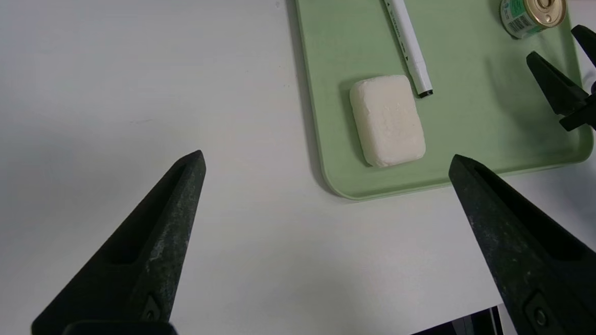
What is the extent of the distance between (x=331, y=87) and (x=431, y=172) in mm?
140

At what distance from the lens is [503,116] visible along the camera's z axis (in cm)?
39.1

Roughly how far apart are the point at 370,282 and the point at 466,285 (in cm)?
11.7

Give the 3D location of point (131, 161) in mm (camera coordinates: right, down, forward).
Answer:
(-136, -5, 269)

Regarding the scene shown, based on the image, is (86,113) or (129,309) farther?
(86,113)

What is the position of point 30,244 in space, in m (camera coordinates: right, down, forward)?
(-0.198, 0.057, 0.242)

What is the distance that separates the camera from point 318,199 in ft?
1.023

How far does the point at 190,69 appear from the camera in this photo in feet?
0.959

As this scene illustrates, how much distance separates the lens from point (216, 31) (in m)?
0.304

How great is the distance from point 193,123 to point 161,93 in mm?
36

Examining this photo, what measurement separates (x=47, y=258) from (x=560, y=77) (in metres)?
0.503

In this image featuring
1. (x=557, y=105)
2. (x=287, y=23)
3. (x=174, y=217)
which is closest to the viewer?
(x=174, y=217)

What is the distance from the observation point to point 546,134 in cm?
40.9

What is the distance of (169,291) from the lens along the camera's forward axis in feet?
0.294

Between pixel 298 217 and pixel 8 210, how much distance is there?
8.78 inches

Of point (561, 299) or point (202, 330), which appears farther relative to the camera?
point (202, 330)

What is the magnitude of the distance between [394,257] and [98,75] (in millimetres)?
313

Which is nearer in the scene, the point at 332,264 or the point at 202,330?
the point at 202,330

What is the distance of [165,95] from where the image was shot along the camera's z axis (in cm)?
28.3

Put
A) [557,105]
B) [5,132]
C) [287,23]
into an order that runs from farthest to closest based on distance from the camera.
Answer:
[557,105], [287,23], [5,132]

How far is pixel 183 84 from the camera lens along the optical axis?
289 millimetres

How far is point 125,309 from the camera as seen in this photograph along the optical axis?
65 mm

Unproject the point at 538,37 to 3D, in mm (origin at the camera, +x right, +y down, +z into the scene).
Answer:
(314, -171, 427)
